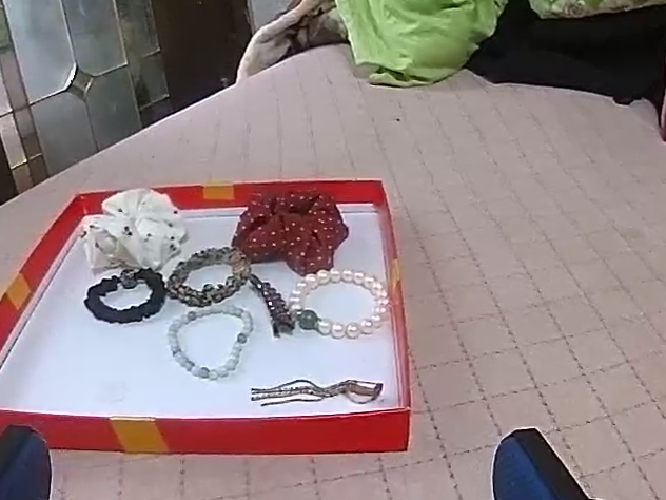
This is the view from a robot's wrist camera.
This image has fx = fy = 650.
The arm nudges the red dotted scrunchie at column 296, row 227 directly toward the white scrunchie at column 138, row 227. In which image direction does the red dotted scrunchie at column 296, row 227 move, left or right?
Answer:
Left.
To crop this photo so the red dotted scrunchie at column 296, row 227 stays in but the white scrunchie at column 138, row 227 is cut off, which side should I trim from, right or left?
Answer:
Left.
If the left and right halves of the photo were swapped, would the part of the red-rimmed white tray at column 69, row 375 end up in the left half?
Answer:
No.
